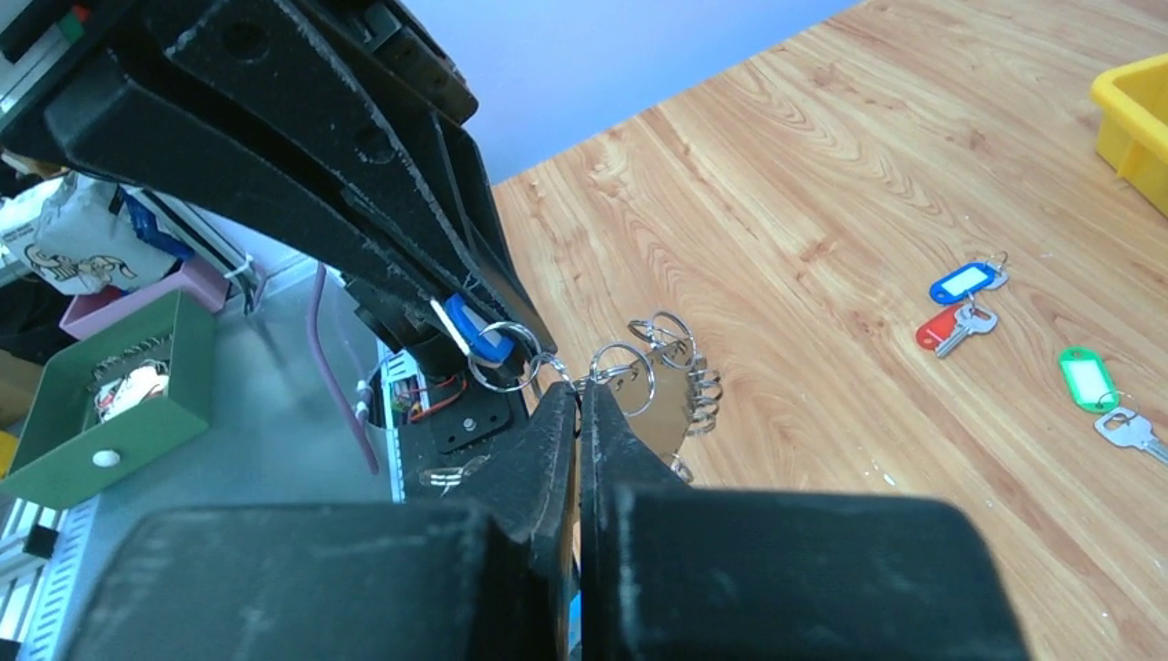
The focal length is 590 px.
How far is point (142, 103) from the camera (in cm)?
10.7
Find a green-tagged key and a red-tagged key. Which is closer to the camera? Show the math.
Green-tagged key: pixel (1084, 371), depth ≈ 37.4 cm
Red-tagged key: pixel (938, 327), depth ≈ 42.7 cm
Depths: 37.4 < 42.7
Closer: green-tagged key
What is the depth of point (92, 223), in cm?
64.6
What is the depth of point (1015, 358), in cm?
39.7
